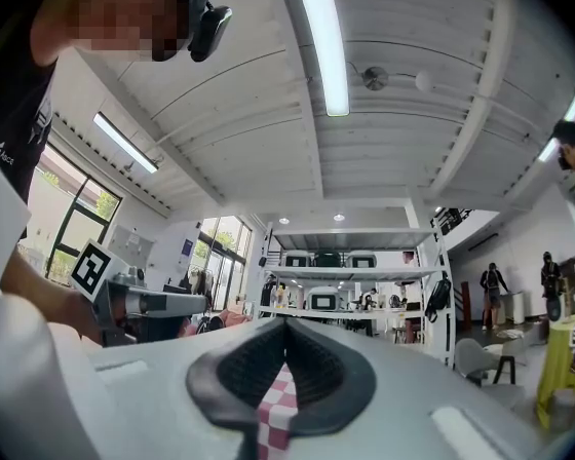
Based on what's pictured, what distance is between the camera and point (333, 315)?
4.077 feet

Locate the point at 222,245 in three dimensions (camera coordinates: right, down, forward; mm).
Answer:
(-2607, 615, 5888)

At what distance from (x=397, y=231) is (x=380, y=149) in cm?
113.1

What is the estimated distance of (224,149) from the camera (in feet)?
6.668

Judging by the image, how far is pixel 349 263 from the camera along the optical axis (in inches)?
63.29

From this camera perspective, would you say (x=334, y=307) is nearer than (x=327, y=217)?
Yes

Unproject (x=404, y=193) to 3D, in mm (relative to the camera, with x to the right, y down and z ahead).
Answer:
(1898, -624, 2175)

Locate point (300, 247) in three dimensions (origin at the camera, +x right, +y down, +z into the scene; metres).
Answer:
(0.188, 0.262, 2.242)

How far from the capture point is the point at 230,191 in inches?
112.74

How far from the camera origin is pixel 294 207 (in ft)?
9.046

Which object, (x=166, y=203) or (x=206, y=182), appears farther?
(x=166, y=203)

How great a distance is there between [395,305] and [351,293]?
386.5 cm

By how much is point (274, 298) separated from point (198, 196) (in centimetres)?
278.9

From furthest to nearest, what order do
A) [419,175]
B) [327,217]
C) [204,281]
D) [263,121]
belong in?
1. [327,217]
2. [204,281]
3. [419,175]
4. [263,121]

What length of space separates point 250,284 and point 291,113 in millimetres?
6875

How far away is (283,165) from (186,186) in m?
2.067

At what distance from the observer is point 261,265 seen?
5.464 ft

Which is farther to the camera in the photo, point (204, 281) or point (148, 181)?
point (204, 281)

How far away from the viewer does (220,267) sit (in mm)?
5803

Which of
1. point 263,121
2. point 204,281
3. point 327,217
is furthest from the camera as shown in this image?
point 327,217

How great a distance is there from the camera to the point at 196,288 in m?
4.182

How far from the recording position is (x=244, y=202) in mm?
2998

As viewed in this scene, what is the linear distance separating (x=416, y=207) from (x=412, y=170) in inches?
22.43
